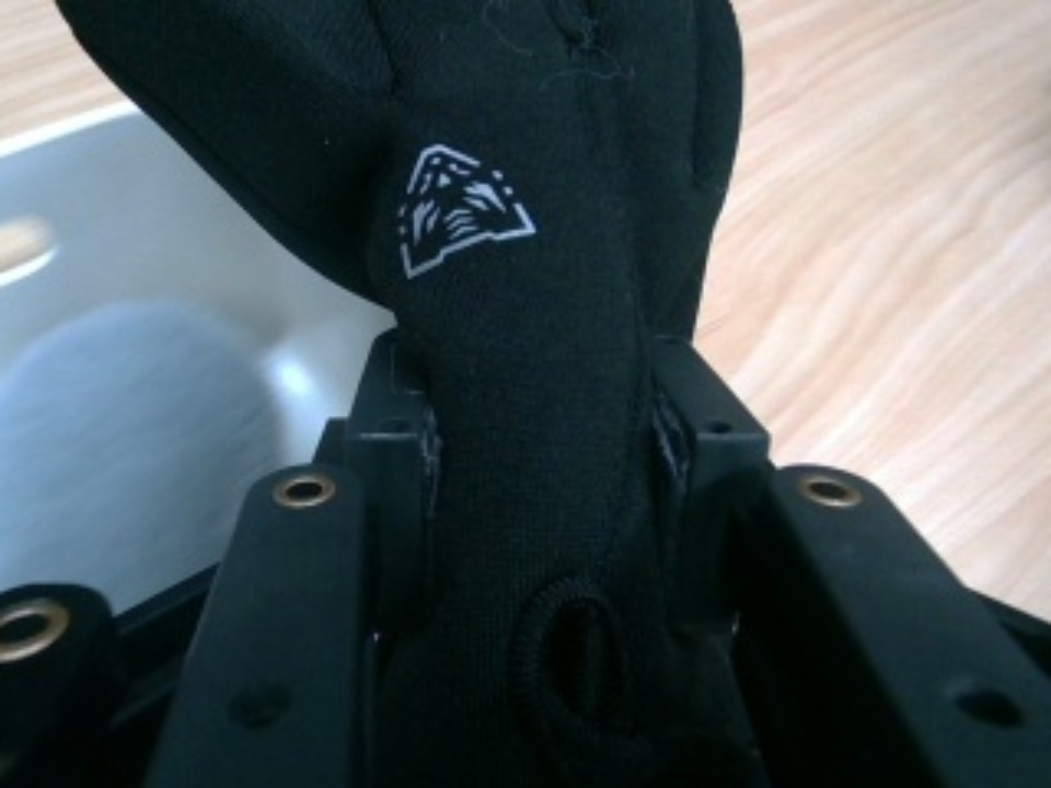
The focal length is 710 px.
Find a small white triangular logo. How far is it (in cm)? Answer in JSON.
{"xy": [464, 208], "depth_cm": 9.4}
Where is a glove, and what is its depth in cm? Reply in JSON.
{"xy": [520, 329], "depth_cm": 8.9}
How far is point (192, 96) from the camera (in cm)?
9.9
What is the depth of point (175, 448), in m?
0.233
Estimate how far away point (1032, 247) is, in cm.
35.3
